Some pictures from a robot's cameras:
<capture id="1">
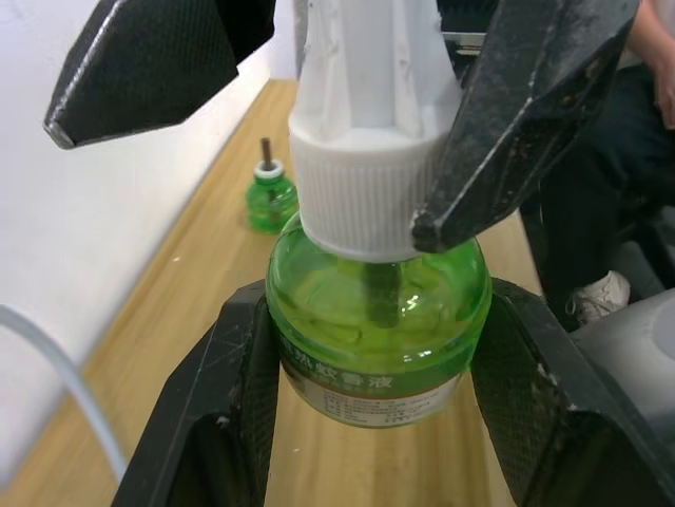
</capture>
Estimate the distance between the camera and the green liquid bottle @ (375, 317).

Approx. 6.7 cm.

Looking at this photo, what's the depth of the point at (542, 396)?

Approx. 6.1 cm.

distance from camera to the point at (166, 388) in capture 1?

Approx. 6.3 cm.

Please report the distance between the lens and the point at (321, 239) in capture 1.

Approx. 6.3 cm.

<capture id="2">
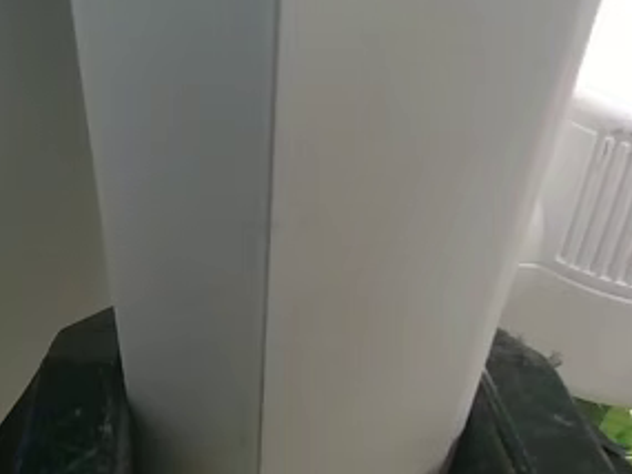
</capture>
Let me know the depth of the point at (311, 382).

Approx. 6.3 cm.

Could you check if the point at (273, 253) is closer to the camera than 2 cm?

No.

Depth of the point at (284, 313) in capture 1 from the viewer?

Approx. 7.3 cm.

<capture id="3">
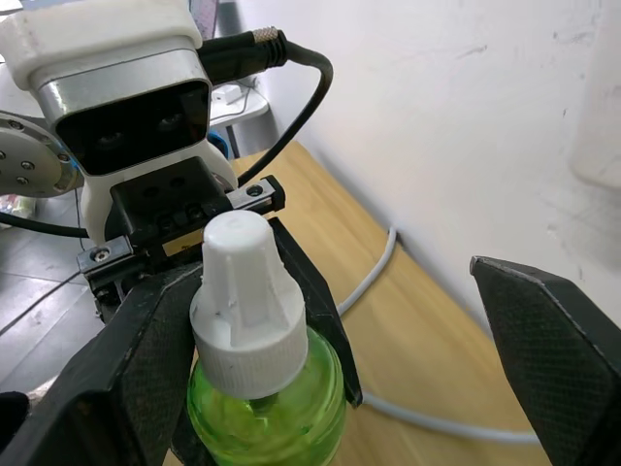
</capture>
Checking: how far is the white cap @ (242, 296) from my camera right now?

Approx. 7.7 cm.

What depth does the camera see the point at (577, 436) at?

Approx. 6.3 cm.

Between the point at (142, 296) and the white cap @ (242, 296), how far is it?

Approx. 2.0 cm.

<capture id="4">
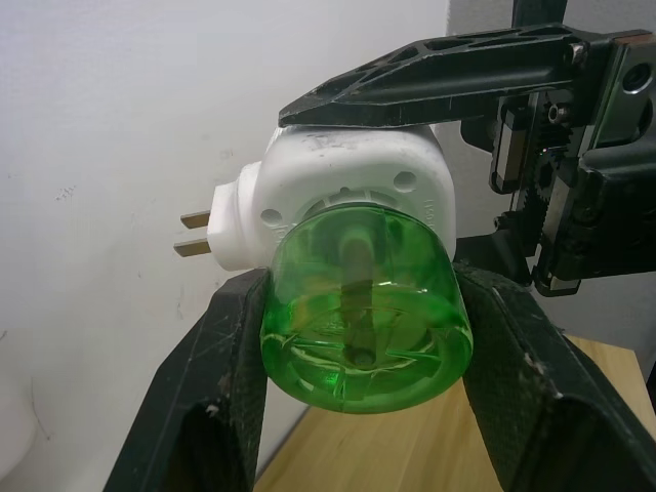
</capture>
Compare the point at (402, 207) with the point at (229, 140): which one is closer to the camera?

The point at (402, 207).

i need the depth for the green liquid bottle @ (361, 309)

Approx. 7.6 cm.

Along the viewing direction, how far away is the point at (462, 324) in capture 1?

Approx. 6.9 cm.

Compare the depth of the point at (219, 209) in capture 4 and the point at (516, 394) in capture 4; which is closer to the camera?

The point at (516, 394) in capture 4.

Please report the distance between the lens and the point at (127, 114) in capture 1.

Approx. 7.0 cm.

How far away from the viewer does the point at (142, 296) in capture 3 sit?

Approx. 7.5 cm.

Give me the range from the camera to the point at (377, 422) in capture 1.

Approx. 7.7 cm.

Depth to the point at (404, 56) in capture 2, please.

Approx. 5.3 cm.

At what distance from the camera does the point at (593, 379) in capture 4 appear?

Approx. 6.0 cm.

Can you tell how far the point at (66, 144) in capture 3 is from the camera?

Approx. 9.3 cm.

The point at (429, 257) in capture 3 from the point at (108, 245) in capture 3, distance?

Approx. 41.4 cm.

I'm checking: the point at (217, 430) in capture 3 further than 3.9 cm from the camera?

Yes.

